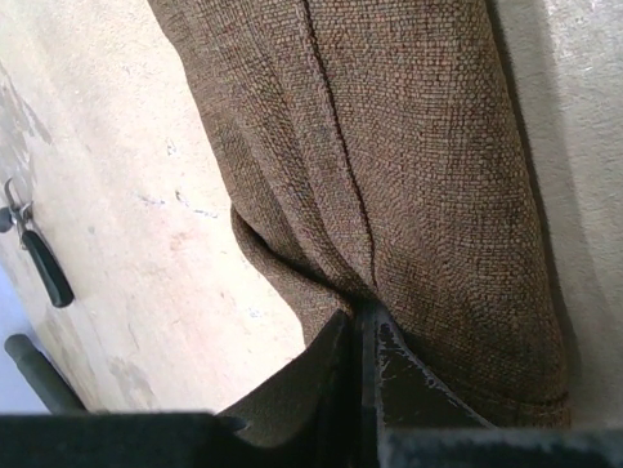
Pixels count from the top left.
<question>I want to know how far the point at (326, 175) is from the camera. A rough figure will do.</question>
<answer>5 in</answer>
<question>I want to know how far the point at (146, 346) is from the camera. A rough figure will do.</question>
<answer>14 in</answer>
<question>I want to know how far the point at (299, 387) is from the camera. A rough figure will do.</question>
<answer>4 in</answer>
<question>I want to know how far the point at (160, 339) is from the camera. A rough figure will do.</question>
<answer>13 in</answer>
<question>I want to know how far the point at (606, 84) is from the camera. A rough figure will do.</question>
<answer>3 in</answer>
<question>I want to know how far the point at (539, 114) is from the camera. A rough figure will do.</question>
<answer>4 in</answer>
